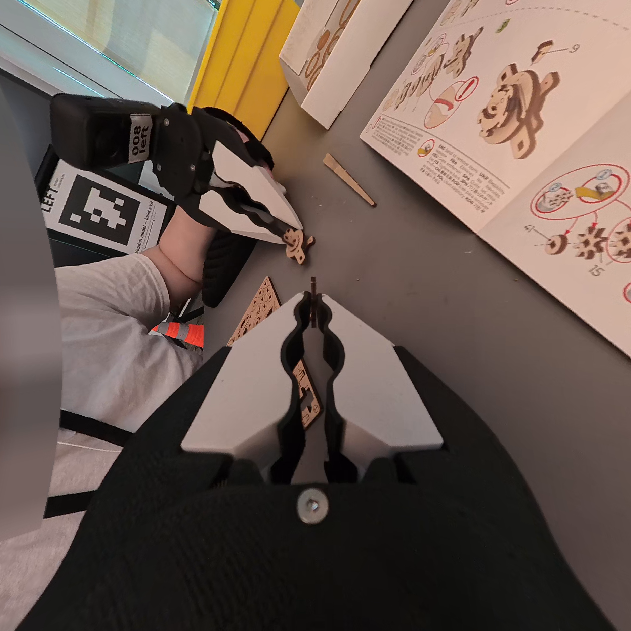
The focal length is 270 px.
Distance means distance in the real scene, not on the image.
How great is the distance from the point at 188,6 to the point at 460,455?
2.999m

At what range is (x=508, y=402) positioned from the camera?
9.8 centimetres

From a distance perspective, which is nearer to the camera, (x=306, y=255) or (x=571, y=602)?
(x=571, y=602)

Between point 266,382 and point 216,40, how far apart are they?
0.451 m

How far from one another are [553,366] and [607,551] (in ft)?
0.164

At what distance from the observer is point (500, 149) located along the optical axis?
0.112 m

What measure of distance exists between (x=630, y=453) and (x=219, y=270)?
39.2 cm

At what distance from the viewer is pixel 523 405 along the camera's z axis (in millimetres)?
94

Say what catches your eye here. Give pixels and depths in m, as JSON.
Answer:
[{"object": "assembly", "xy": [297, 245], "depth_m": 0.230}]

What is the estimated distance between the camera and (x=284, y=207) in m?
0.239

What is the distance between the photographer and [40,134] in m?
1.057

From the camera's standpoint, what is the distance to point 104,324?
0.360 metres

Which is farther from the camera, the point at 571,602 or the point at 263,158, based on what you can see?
the point at 263,158

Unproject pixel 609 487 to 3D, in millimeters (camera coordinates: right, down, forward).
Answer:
(82, 48, 75)

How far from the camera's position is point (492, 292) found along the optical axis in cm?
11.1

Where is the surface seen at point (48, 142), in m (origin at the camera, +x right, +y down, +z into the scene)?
(-1.054, -0.680, 1.078)

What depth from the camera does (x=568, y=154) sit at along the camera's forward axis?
10.0 centimetres

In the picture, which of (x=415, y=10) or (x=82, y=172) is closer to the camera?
(x=415, y=10)
